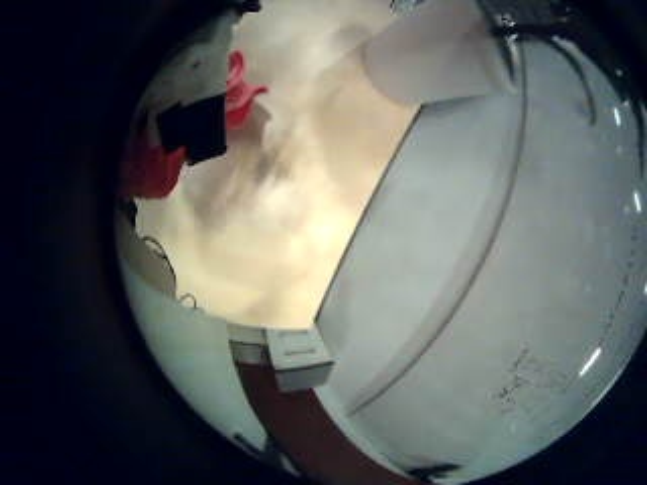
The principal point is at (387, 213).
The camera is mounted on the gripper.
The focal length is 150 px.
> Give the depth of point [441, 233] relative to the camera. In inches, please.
Around 25.3 in.
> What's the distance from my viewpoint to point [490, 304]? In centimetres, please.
Around 42.1 cm.
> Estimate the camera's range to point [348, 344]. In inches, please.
Around 29.6 in.
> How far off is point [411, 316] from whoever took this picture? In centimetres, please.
Around 59.7 cm.
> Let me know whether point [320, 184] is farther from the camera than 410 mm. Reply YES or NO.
NO.
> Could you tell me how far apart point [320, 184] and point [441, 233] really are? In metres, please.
Around 0.553 m.
